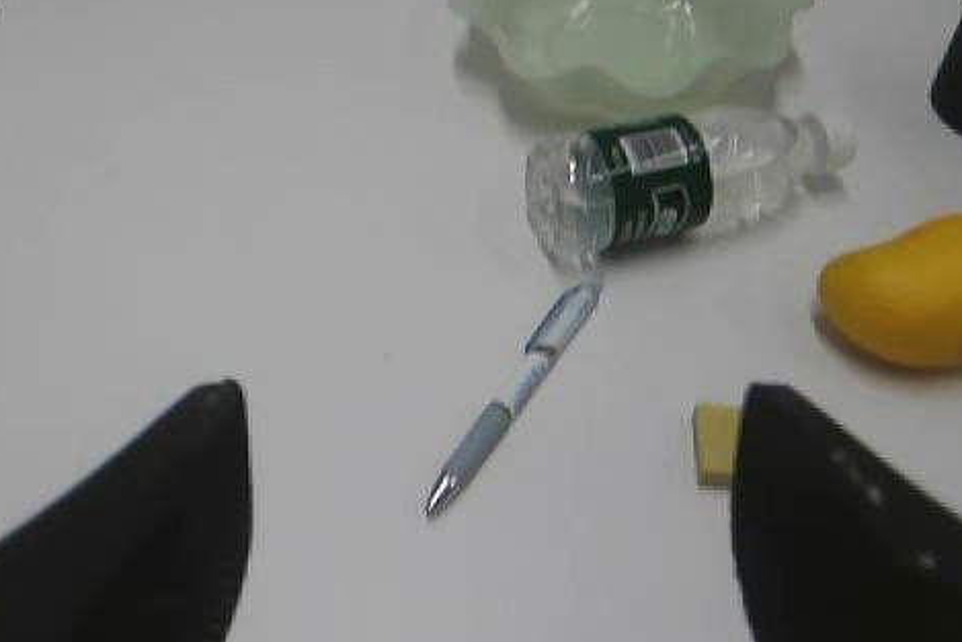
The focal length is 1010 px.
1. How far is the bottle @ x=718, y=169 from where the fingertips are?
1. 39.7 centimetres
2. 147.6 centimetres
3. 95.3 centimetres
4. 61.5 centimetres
1
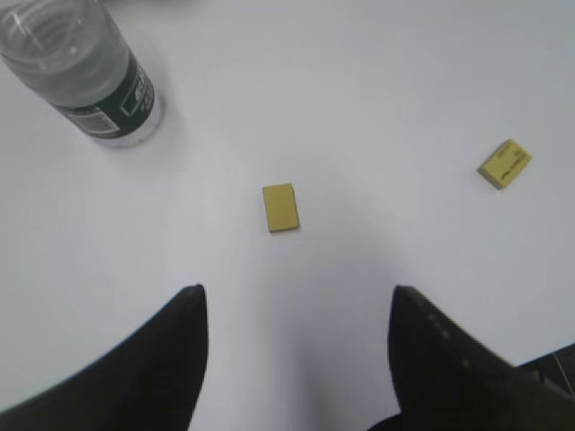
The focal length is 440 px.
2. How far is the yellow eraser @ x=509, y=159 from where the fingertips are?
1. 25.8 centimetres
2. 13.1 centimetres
1
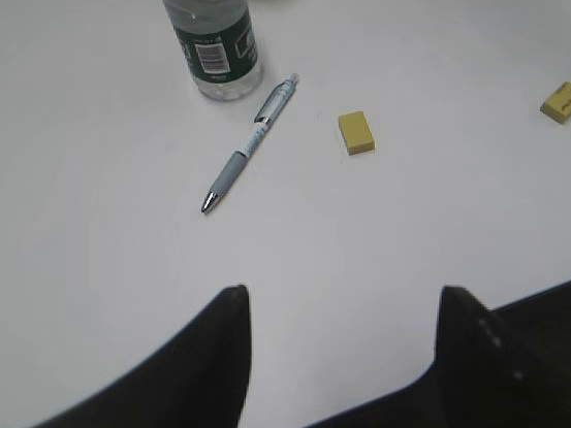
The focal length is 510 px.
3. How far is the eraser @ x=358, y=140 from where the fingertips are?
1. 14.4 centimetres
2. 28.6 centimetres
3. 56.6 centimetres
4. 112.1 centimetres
2
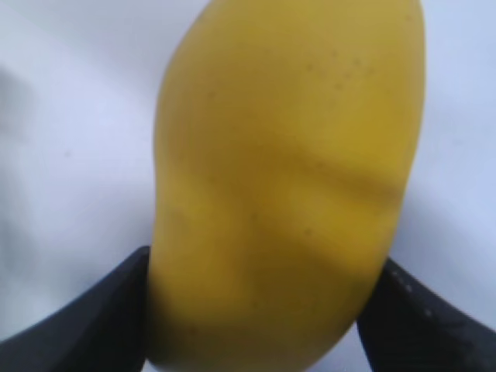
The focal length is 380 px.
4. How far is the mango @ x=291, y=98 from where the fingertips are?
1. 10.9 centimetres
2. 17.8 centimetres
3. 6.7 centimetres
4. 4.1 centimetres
3
